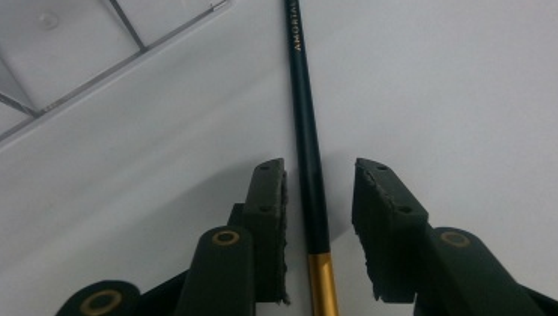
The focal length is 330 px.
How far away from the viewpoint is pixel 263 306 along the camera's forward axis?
0.358 feet

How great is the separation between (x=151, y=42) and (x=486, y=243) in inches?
5.73

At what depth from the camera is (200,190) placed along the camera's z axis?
0.114 metres

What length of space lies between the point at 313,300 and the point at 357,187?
0.043 m

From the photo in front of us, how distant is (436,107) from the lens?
12.8 centimetres

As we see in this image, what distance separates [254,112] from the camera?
121 millimetres

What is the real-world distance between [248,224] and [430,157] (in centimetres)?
8.4

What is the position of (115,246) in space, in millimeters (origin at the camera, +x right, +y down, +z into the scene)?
(-54, 29, 109)

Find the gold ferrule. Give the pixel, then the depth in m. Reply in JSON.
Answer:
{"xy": [327, 301], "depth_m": 0.105}

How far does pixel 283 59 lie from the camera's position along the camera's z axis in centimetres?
12.6

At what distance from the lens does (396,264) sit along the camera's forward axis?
71 millimetres

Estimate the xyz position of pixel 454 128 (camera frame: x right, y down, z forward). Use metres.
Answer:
(0.070, -0.012, 0.127)

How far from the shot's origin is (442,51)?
13.3 cm

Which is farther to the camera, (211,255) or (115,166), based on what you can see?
(115,166)

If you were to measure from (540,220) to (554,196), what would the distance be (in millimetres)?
12

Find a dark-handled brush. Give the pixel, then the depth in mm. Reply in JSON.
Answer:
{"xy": [309, 172], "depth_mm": 115}

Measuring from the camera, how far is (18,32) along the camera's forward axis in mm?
114

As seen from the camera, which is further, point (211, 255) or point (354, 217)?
point (354, 217)

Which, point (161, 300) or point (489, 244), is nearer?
point (161, 300)
